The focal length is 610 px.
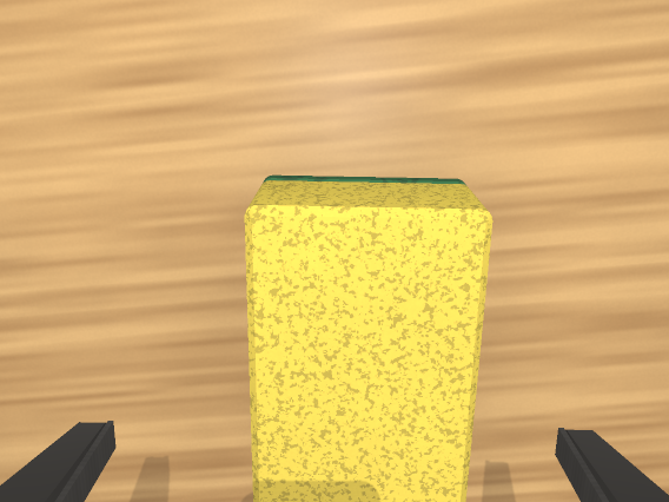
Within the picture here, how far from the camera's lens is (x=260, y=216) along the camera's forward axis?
13.9cm

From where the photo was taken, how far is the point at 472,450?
7.95 inches

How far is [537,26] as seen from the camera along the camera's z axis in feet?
0.52

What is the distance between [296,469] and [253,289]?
52mm

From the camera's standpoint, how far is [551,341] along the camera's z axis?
0.618 ft

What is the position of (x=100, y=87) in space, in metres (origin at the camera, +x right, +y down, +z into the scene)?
(-0.064, -0.045, 0.166)

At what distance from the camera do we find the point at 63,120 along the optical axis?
16.9cm

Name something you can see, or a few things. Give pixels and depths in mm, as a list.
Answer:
- sponge (364, 344): 149 mm

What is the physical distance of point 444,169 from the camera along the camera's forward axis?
0.562 feet

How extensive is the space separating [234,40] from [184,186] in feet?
0.14

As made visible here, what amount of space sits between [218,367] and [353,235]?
3.09 inches

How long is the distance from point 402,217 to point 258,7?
6.9 cm

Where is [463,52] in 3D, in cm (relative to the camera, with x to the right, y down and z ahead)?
(3.5, -5.3, 16.1)

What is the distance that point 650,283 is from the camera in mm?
181

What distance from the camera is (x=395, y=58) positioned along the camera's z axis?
0.530 feet
